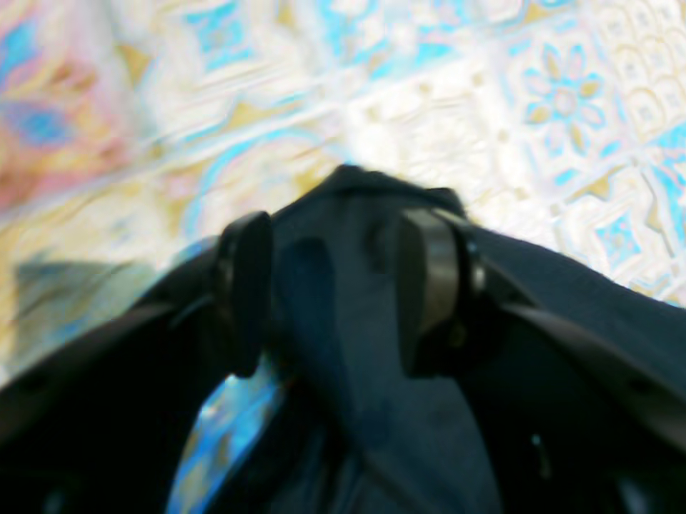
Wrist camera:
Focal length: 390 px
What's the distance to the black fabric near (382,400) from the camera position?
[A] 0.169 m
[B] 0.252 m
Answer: A
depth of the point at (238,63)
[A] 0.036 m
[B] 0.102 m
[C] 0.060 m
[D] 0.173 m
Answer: D
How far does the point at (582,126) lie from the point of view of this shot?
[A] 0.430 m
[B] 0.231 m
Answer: B
